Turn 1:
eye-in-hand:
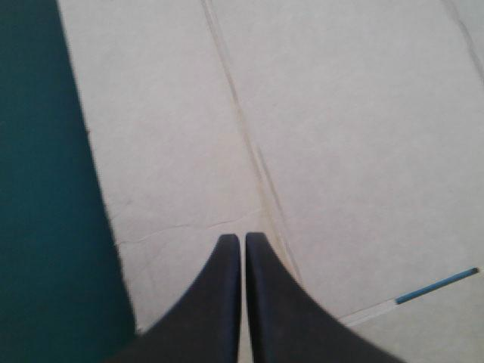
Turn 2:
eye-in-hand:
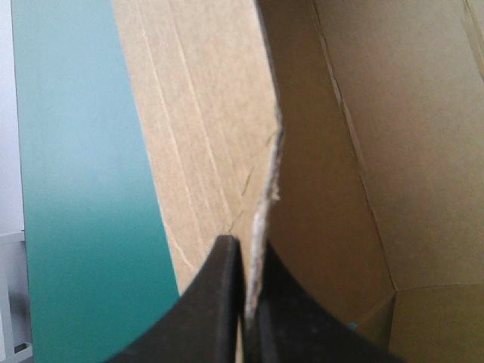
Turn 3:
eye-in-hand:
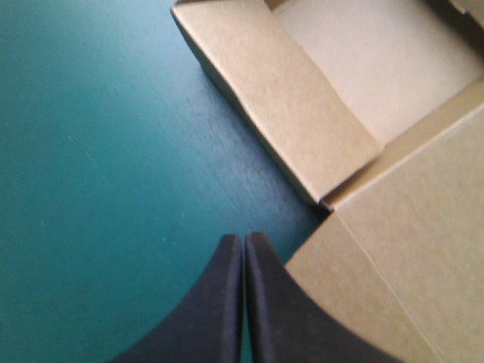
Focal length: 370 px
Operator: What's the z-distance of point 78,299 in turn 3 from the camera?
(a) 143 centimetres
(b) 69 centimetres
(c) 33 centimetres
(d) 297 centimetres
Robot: (c)
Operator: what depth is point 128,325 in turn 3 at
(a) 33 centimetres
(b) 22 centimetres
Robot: (a)
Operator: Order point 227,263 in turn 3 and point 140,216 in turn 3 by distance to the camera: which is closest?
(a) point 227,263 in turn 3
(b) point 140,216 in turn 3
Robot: (a)
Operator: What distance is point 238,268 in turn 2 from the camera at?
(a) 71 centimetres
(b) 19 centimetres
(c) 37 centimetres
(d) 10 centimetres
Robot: (d)
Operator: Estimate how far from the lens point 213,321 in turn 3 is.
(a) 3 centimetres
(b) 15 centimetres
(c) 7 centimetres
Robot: (c)
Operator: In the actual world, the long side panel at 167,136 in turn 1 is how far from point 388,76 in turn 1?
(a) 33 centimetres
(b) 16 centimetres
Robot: (b)
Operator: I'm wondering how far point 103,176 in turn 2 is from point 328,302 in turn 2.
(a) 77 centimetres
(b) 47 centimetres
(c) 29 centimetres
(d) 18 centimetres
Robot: (c)
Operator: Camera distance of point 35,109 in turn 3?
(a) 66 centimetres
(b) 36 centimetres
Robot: (b)
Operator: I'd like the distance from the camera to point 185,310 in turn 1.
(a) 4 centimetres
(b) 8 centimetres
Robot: (b)
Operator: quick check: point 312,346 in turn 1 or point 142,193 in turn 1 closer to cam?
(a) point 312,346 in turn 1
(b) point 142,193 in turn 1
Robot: (a)
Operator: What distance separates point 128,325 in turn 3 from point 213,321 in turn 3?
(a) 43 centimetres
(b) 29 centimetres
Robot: (b)
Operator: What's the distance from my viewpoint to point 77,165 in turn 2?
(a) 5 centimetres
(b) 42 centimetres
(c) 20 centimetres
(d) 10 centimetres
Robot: (b)
